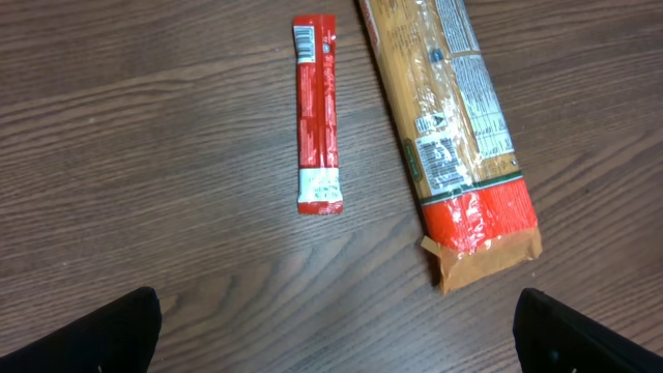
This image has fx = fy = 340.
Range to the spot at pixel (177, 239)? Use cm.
23.8 centimeters.

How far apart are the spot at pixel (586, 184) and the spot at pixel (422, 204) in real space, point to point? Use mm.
161 millimeters.

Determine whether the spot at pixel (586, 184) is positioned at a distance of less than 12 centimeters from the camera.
No.

